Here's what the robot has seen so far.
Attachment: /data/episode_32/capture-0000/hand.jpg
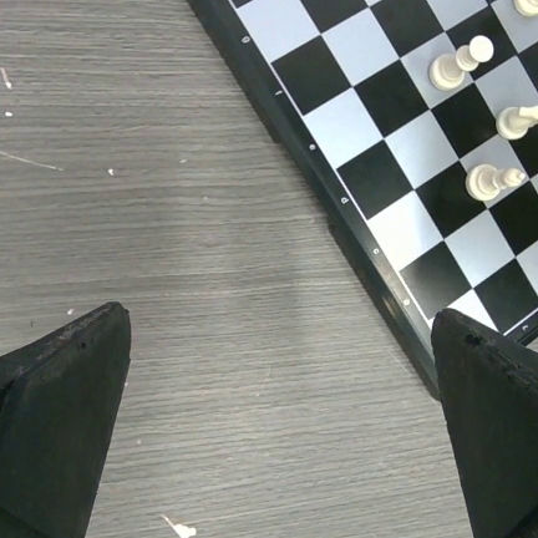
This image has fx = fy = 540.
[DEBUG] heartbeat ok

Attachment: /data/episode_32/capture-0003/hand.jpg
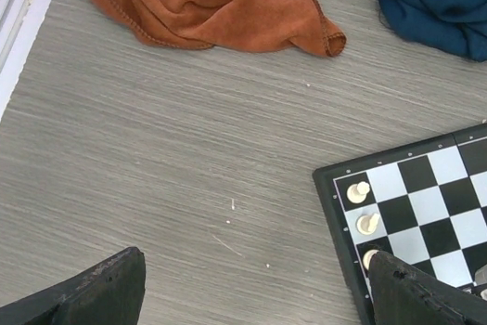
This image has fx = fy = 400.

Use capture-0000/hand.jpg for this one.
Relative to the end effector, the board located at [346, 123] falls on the right.
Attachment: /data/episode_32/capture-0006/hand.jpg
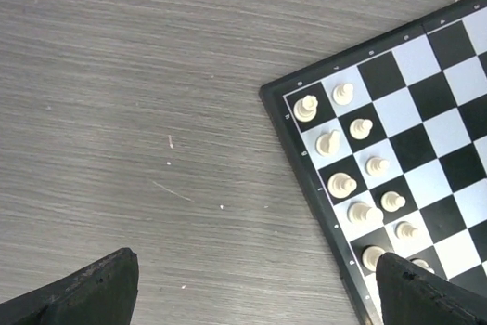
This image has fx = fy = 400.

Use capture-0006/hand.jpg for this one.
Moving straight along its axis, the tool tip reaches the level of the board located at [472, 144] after 169 mm.
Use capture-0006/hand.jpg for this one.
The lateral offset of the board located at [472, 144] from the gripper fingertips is 174 mm to the right.
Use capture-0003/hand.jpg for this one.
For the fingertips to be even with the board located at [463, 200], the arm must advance 169 mm.
